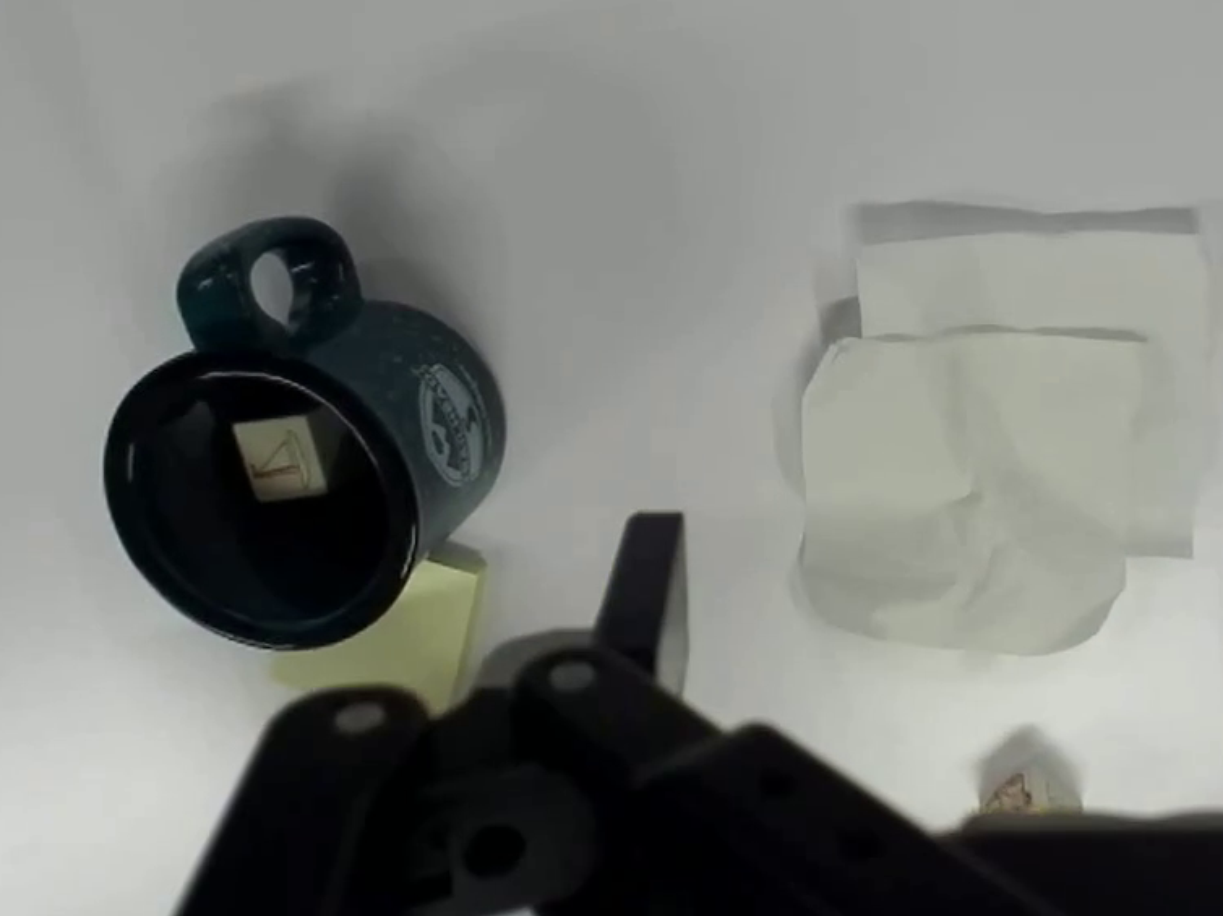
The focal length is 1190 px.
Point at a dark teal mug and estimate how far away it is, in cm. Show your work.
Pixel: (307, 440)
Endpoints: (160, 592), (398, 304)
Size in the image = √((398 - 160)² + (592 - 304)²) = 374 px
Physical size ≈ 12.4 cm
Distance = focal length × physical size / size in the image = 1190 × 12.4 / 374 = 39.5 cm
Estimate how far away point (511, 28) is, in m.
0.415
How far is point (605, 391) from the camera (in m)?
0.453
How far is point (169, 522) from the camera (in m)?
0.386
